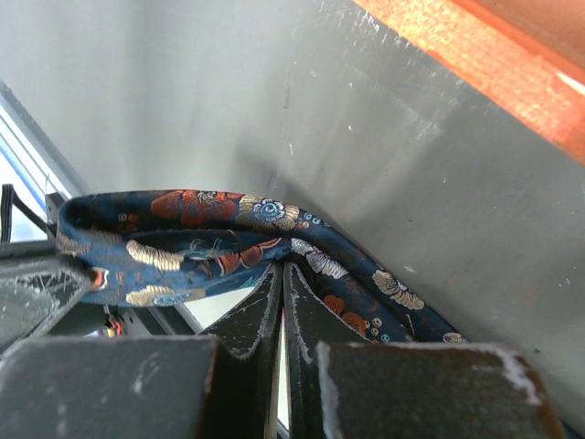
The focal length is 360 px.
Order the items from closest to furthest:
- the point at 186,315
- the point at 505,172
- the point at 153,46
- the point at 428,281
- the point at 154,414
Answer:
the point at 154,414 < the point at 505,172 < the point at 428,281 < the point at 153,46 < the point at 186,315

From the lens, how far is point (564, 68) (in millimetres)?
43

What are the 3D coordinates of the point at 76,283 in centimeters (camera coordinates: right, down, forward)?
(-7.0, 2.0, 11.5)

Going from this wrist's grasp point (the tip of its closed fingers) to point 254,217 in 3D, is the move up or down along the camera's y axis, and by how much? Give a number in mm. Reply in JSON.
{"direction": "up", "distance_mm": 22}

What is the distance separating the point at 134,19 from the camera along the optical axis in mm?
173

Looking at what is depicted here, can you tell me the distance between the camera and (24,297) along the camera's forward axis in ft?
0.356

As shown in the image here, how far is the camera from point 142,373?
0.031m

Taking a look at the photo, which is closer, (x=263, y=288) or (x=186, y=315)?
(x=263, y=288)

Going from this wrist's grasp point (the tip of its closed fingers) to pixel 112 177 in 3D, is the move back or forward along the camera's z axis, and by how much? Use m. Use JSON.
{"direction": "forward", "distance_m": 0.099}

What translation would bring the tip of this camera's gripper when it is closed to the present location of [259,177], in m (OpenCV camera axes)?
(-0.011, -0.039, 0.004)

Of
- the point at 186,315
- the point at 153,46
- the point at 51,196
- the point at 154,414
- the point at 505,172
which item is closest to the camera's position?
the point at 154,414

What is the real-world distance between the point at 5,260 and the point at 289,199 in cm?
9.8

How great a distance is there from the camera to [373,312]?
12.3 cm

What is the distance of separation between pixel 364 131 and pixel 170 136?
0.113 metres

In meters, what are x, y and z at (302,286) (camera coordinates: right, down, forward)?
(0.003, 0.020, 0.113)

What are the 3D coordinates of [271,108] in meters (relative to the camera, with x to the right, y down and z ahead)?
(-0.008, -0.044, 0.137)

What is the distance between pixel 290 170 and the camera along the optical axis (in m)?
0.141

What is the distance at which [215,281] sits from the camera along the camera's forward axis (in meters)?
0.123

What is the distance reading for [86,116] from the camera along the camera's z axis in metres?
0.244

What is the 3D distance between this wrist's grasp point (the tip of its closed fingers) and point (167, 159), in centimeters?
9.6

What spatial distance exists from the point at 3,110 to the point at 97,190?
197mm

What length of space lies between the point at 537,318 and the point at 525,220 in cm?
2.9

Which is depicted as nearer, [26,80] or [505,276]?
[505,276]

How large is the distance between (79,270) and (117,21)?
0.139 m

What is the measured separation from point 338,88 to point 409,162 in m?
0.033

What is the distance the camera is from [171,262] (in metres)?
0.117

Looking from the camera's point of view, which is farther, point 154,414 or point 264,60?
point 264,60
